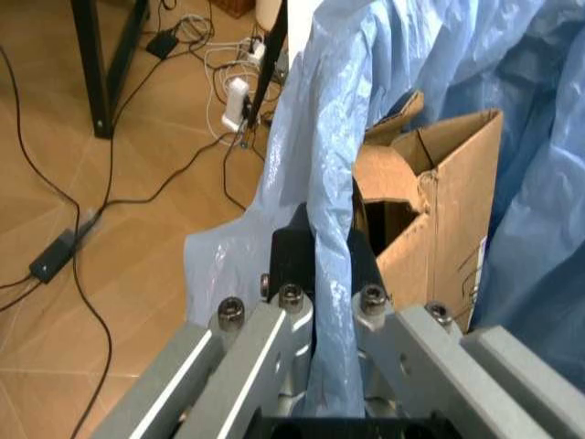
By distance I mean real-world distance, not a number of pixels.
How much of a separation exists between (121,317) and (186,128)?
2.185ft

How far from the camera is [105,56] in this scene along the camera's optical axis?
4.365ft

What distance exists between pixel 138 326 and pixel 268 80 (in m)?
0.757

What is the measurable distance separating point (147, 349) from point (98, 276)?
0.237 meters

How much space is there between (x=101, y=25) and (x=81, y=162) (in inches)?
27.00

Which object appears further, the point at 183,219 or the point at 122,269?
the point at 183,219

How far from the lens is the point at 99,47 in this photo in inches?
37.16

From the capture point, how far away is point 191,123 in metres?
1.303

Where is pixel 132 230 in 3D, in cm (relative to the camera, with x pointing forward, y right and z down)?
(99.7, -54.0, 2.0)

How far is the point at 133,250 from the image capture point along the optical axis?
96.7cm

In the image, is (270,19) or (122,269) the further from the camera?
(270,19)

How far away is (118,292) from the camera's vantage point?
2.930 ft

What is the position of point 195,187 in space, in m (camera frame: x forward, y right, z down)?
(1.155, -0.380, -0.100)

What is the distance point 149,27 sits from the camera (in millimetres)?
1515

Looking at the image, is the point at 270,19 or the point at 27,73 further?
the point at 270,19

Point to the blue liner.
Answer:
(331, 265)

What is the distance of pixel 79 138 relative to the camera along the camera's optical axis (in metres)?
1.096

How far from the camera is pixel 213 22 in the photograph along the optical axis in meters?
1.732
